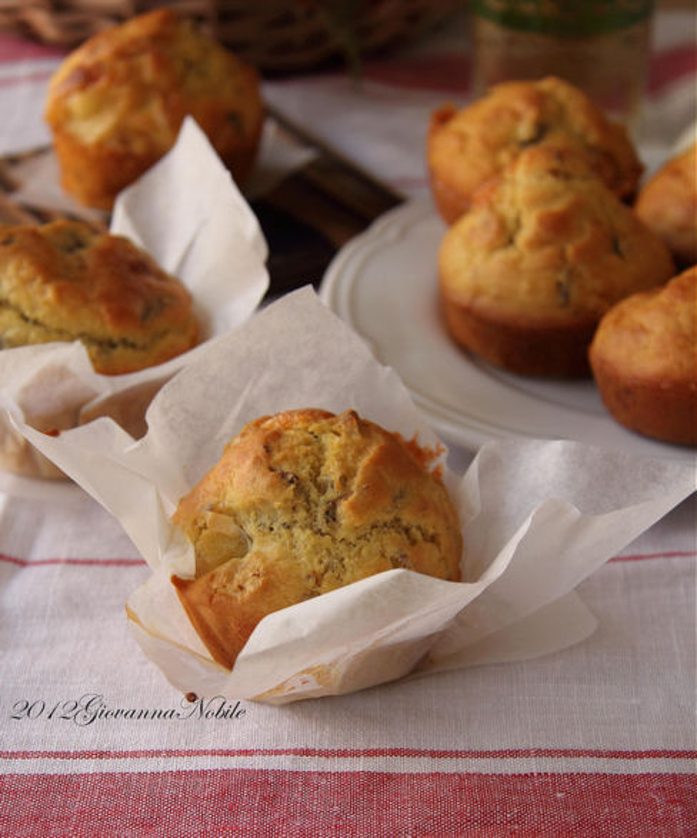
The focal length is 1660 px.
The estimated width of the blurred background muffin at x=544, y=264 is 6.7cm.
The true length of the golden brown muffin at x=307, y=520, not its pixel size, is 6.9cm.
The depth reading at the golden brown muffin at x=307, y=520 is 40.8cm.
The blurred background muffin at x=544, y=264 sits 52.5cm from the camera.
